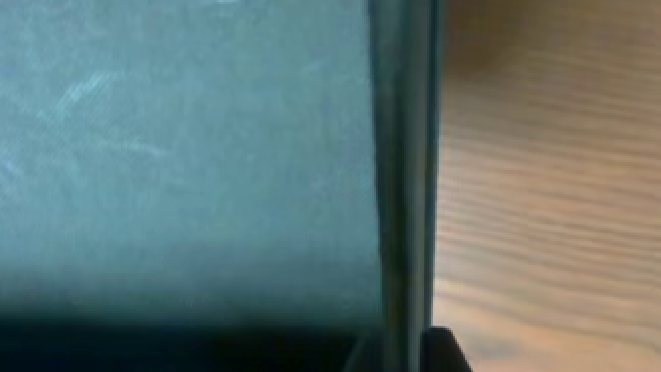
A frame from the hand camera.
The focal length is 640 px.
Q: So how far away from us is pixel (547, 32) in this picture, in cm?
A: ~20.0 cm.
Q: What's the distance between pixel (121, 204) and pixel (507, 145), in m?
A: ~0.129 m.
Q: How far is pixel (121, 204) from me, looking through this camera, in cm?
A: ~21.0 cm.
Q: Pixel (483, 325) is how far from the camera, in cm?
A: ~25.5 cm.
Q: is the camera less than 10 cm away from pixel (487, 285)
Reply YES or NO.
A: NO.
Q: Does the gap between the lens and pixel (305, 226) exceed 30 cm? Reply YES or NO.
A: NO.
